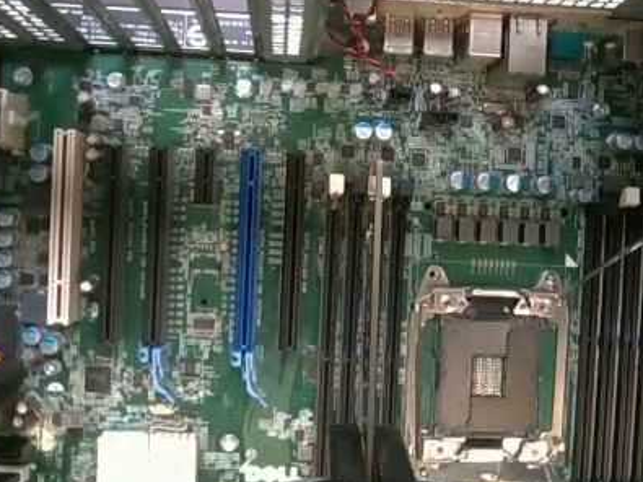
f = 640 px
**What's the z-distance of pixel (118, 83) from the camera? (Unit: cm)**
29.0

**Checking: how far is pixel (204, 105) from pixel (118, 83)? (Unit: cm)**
4.0

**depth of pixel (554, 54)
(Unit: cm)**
29.7

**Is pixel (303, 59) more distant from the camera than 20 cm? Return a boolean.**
true

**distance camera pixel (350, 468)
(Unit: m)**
0.123

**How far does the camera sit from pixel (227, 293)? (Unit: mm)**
296

